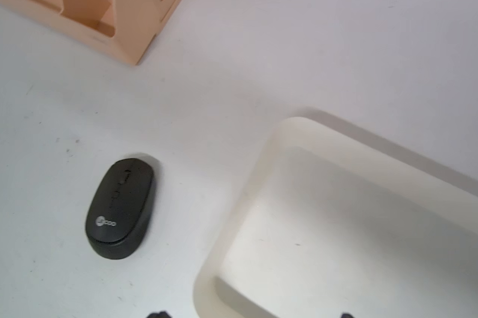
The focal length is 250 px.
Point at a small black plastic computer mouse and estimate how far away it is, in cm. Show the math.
Location: (121, 206)
Edges: (93, 198), (149, 217)
Apparent size = sqrt((149 - 93)^2 + (217 - 198)^2) = 59 px
Physical size ≈ 5.8 cm
Depth = focal length * physical size / apparent size = 250 * 5.8 / 59 = 24.6 cm
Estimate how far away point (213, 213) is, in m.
0.263
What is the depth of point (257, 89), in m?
0.290
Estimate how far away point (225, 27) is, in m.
0.317
